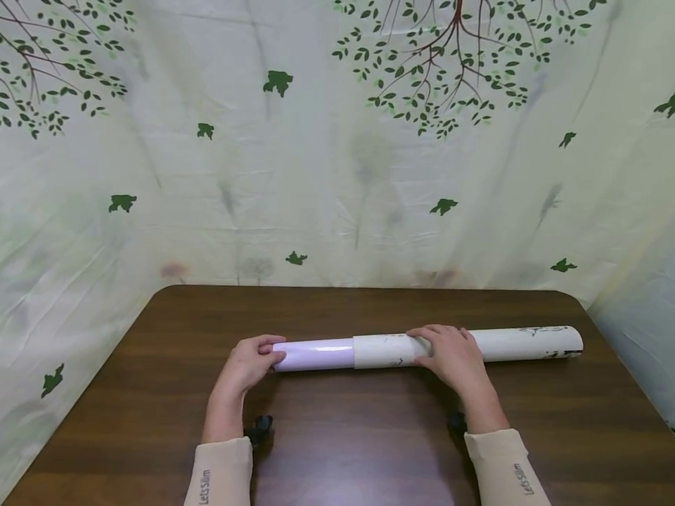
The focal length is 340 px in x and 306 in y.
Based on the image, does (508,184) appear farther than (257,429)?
Yes

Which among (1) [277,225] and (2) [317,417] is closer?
(2) [317,417]

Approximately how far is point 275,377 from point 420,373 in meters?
0.27

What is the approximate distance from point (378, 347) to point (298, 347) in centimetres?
14.4

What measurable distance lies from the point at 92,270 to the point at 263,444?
17.54 inches

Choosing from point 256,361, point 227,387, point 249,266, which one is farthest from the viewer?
point 249,266

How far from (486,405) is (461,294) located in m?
0.38

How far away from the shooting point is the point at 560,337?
0.60 m

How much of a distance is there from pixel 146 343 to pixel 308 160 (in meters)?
0.51

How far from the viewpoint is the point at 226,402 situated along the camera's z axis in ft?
1.55

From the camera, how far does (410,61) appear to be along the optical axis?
46.1 cm

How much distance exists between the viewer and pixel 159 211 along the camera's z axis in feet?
2.27

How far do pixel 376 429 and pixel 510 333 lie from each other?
30.6 cm

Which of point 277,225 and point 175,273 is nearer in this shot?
point 277,225

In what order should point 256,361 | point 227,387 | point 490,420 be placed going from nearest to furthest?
1. point 490,420
2. point 227,387
3. point 256,361

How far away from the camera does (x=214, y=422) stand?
0.46 metres

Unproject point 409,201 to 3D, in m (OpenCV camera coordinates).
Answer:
(0.138, -0.110, 0.637)

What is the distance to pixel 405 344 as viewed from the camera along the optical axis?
0.61 meters

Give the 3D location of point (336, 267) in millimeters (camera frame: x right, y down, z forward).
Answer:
(-1, 38, 783)

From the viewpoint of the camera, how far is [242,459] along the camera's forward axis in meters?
0.44

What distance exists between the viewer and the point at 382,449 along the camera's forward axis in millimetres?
517

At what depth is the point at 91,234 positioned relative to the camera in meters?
0.63

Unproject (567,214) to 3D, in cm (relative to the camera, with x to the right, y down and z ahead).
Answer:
(46.1, -8.5, 64.5)
